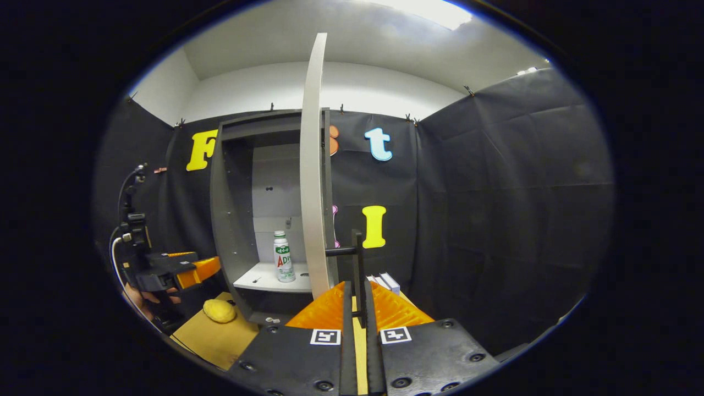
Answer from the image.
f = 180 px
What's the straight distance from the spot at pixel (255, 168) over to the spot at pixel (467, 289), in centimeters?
130.2
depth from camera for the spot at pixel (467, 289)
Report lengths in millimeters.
703
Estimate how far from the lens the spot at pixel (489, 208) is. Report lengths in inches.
25.7
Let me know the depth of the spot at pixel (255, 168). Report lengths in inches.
28.3
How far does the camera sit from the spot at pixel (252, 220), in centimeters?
69.0
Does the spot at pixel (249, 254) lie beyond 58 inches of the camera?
no
